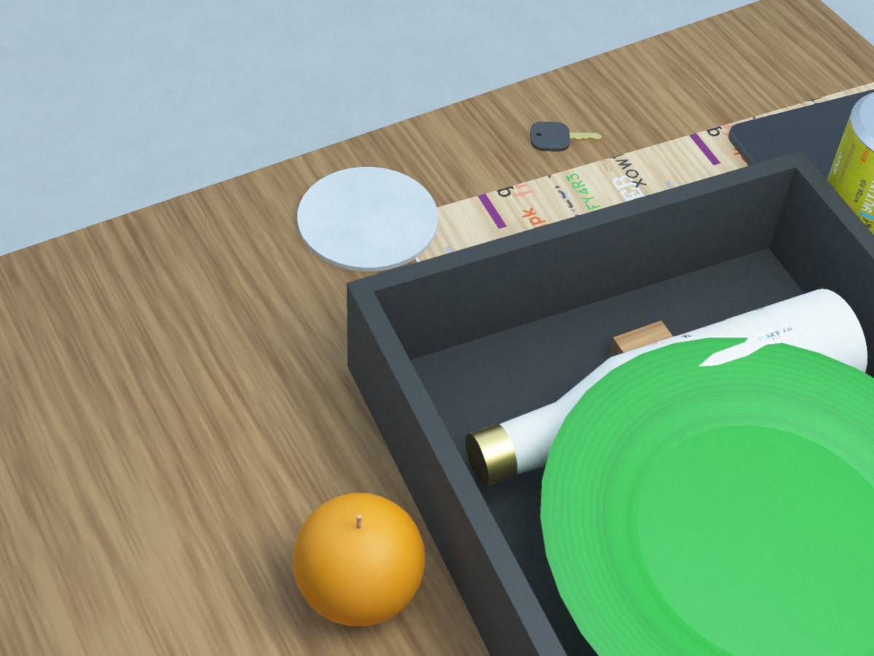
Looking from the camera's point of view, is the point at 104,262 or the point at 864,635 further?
the point at 104,262

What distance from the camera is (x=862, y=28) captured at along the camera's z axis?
230.2 centimetres

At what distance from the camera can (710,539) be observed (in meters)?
0.683

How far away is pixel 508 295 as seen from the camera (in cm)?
80.1

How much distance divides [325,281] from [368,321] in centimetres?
12.5

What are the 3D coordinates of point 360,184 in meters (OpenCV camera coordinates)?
(-0.051, -0.096, 0.901)

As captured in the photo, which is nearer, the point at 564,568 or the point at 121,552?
the point at 564,568

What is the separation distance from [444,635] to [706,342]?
214 millimetres

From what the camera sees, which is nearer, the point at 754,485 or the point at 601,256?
the point at 754,485

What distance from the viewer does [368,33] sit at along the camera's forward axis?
88.00 inches

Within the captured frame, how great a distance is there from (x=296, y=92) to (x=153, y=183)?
0.946 feet

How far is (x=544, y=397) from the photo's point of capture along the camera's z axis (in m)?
0.795

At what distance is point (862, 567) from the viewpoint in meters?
0.683

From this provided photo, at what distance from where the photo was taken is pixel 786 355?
748mm

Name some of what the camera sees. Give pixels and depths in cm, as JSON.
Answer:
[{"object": "coaster", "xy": [367, 219], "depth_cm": 88.0}]

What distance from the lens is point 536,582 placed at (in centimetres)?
71.6

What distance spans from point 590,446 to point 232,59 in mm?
1611

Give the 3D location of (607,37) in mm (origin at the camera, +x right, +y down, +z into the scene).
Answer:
(285, -484, 2255)
